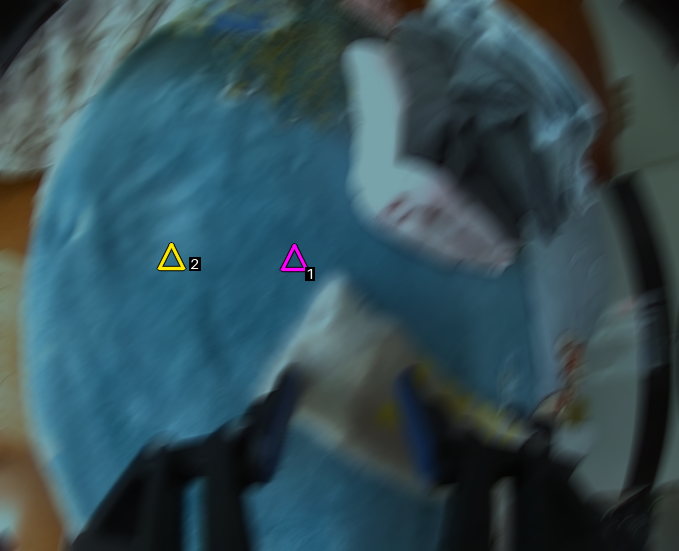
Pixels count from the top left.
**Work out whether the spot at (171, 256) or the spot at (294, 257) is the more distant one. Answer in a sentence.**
Of the spot at (171, 256) and the spot at (294, 257), the more remote from the camera is the spot at (294, 257).

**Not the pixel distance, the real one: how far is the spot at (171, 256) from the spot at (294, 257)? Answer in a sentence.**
The 3D distance between the spot at (171, 256) and the spot at (294, 257) comes to 6.7 cm.

